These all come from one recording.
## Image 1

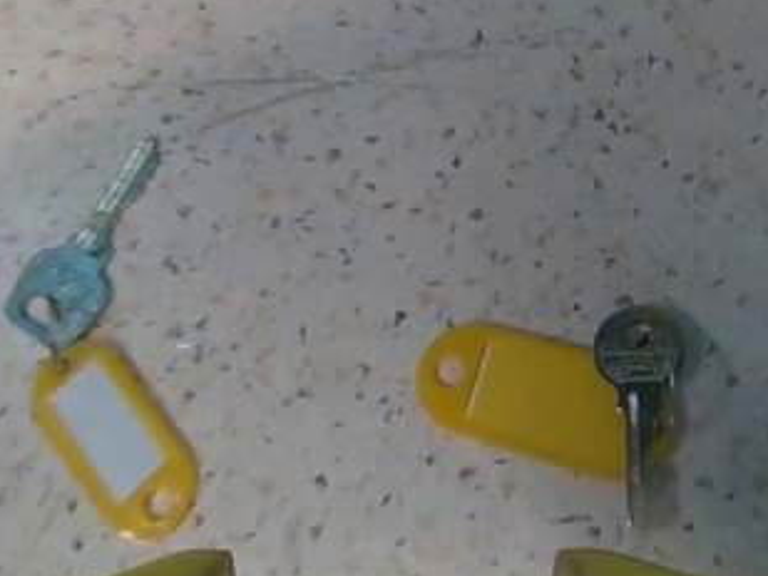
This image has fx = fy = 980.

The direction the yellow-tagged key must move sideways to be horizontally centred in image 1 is left.
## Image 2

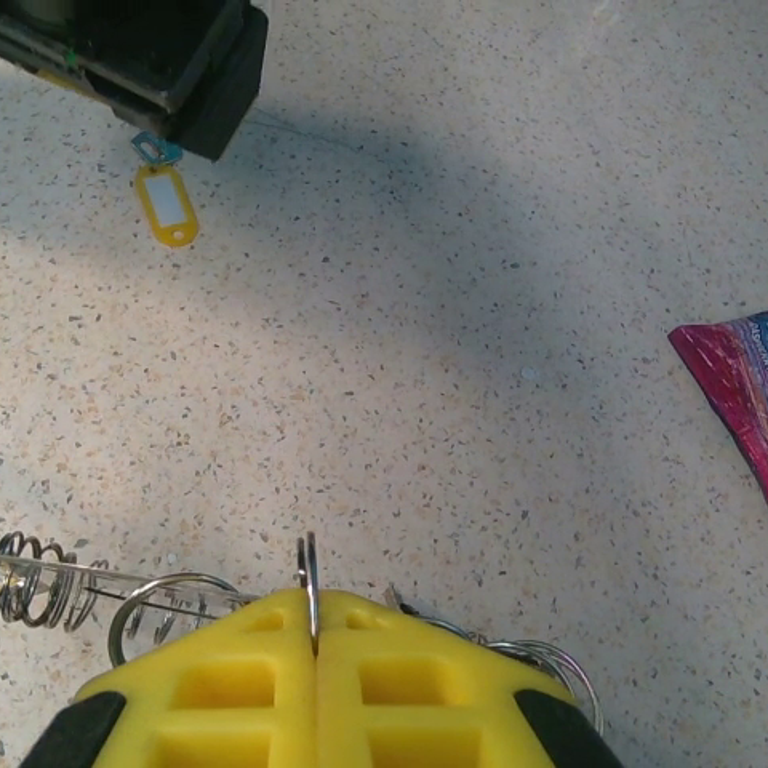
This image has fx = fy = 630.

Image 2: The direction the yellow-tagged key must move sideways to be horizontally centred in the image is right.
